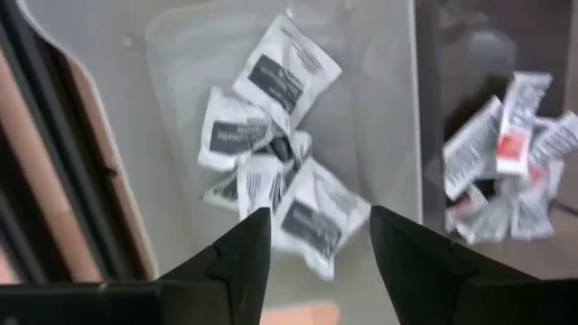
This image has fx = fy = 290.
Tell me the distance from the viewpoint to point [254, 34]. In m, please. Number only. 0.176
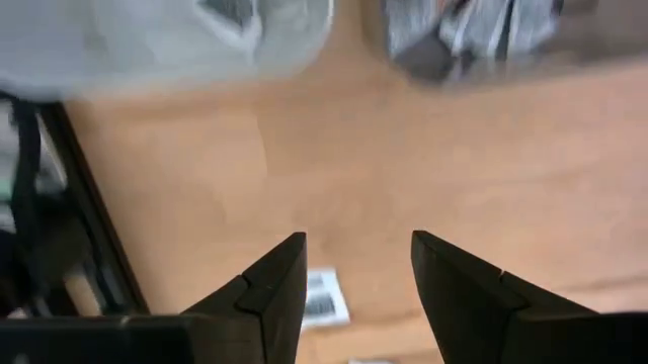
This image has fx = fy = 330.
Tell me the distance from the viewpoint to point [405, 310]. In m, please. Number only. 0.278
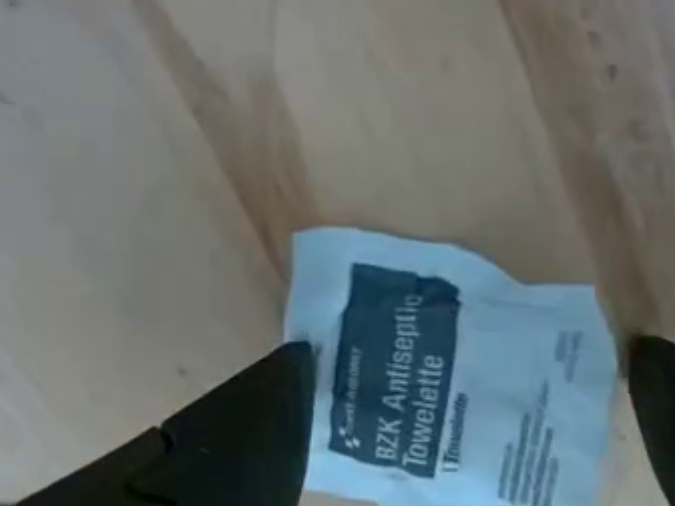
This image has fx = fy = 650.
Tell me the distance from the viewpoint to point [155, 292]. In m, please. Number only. 0.105
